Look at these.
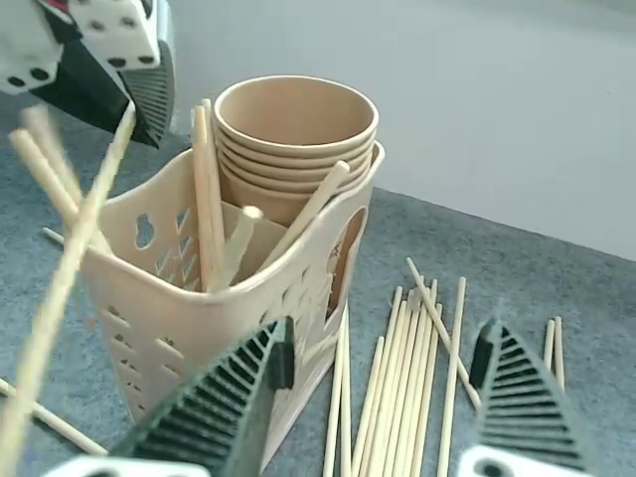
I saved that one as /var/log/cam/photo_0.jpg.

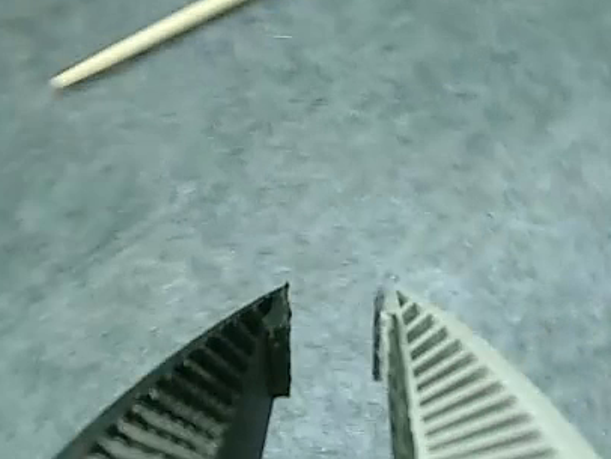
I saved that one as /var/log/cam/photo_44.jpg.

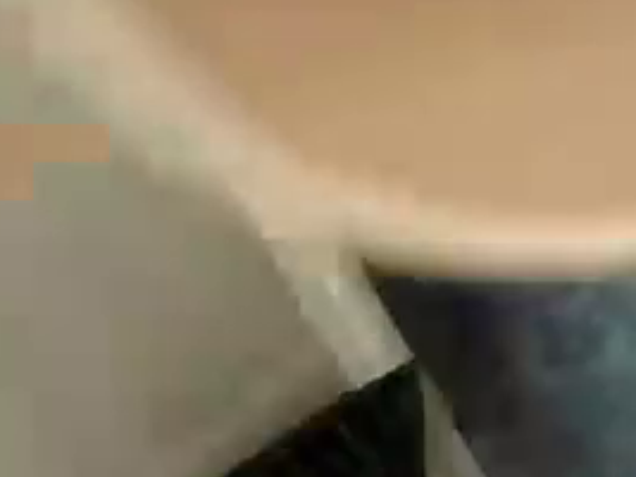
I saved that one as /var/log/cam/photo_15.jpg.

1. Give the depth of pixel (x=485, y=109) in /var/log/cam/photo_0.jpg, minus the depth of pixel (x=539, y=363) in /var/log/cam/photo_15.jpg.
28.3cm.
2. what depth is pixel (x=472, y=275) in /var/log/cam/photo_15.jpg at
Approximately 15.3cm.
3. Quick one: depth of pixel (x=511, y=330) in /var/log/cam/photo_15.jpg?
Approximately 15.6cm.
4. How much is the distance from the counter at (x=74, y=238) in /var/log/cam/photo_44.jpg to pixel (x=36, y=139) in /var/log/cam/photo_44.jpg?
Approximately 4.1cm.
